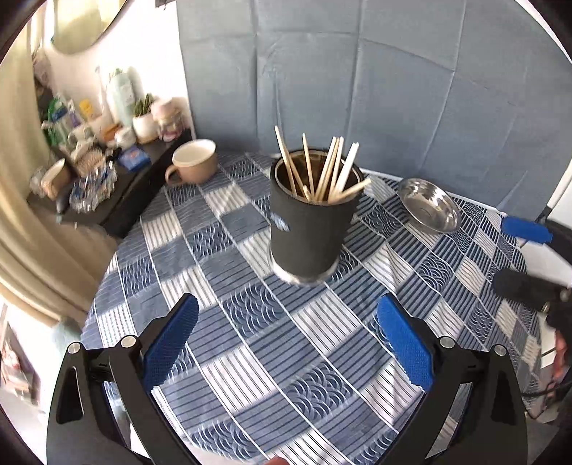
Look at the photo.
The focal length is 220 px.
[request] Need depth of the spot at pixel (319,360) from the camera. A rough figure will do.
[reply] The spot at pixel (319,360) sits about 26 cm away.
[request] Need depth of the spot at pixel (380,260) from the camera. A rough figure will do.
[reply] The spot at pixel (380,260) sits about 36 cm away.
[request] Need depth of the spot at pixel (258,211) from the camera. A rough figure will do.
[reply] The spot at pixel (258,211) sits about 42 cm away.
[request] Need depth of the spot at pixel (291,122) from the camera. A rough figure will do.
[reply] The spot at pixel (291,122) sits about 45 cm away.
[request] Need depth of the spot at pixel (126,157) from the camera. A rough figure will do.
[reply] The spot at pixel (126,157) sits about 41 cm away.
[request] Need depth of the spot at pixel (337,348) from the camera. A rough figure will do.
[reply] The spot at pixel (337,348) sits about 27 cm away.
